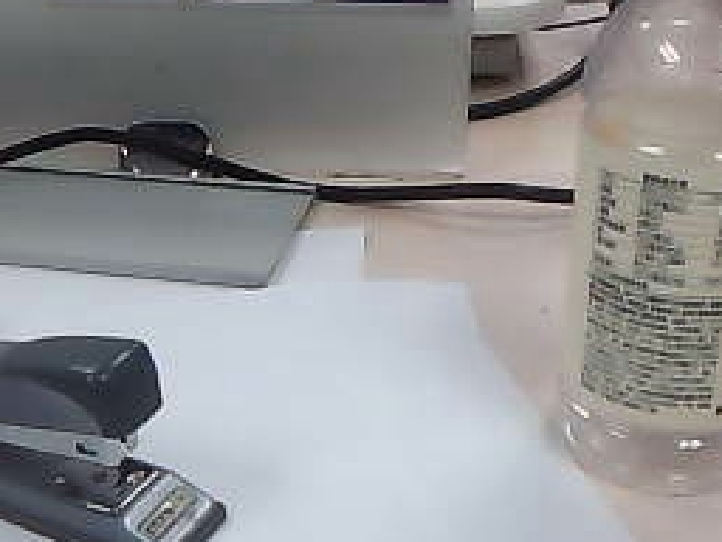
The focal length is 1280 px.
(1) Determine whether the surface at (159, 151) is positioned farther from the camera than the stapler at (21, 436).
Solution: Yep
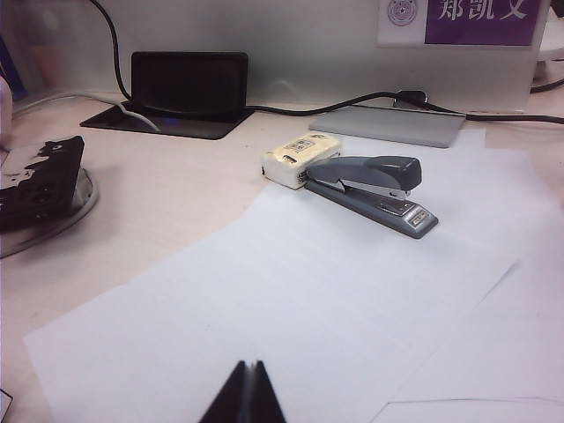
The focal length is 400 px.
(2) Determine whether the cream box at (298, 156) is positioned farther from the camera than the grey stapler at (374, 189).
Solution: Yep
